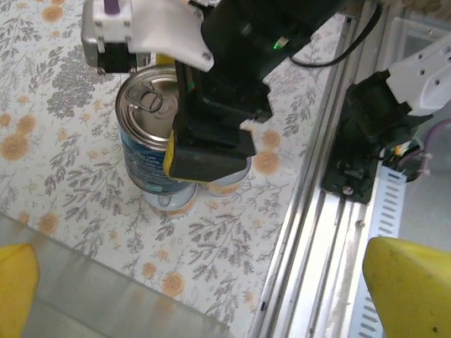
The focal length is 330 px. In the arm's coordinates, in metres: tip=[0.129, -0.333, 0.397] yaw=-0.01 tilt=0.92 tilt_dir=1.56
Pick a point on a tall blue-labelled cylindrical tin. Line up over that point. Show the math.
Tall blue-labelled cylindrical tin: at (145, 107)
Going straight down, the gripper lands at: (198, 292)
Error right in the image ≈ -0.042 m
Error up in the image ≈ 0.132 m
Image right, in the arm's axes = (cos(yaw), sin(yaw)) = (cos(-0.01), sin(-0.01)) = (1.000, -0.010)
Image up, in the arm's axes = (-sin(yaw), cos(yaw)) = (0.010, 1.000)
Move = error right × image right + error up × image up = -0.042 × (1.000, -0.010) + 0.132 × (0.010, 1.000) = (-0.041, 0.132) m
Goal = tip + move = (0.129, -0.333) + (-0.041, 0.132) = (0.088, -0.201) m
Length of the move = √((-0.041)² + 0.132²) = 0.138 m
Lined up before the move (within 0.02 m)? 0.138 ≥ 0.02, so no
